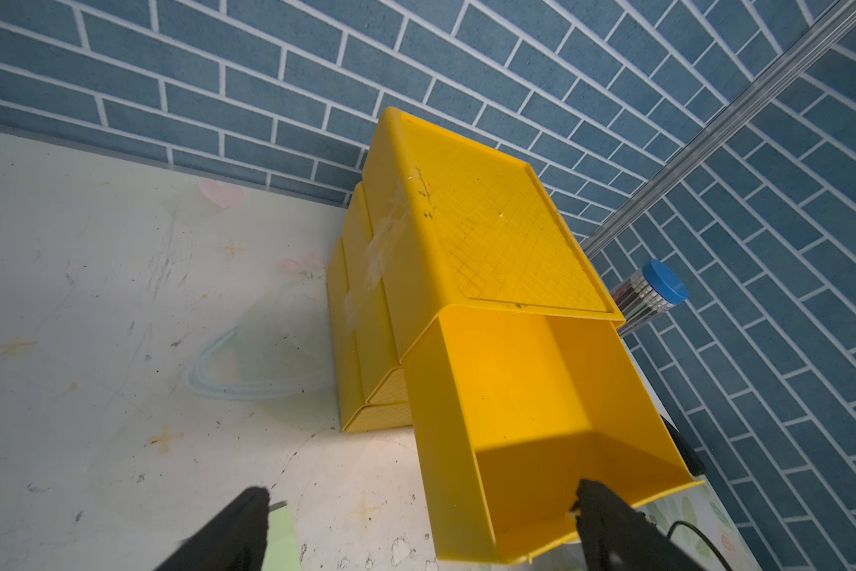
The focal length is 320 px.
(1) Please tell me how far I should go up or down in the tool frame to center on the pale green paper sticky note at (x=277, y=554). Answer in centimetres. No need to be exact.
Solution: 20 down
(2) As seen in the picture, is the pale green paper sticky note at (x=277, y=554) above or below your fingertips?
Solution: below
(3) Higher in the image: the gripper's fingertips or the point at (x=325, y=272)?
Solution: the point at (x=325, y=272)
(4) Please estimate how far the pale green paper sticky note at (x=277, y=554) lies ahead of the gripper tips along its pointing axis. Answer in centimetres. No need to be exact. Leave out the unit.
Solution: 9
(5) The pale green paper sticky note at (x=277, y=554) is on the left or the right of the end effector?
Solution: left
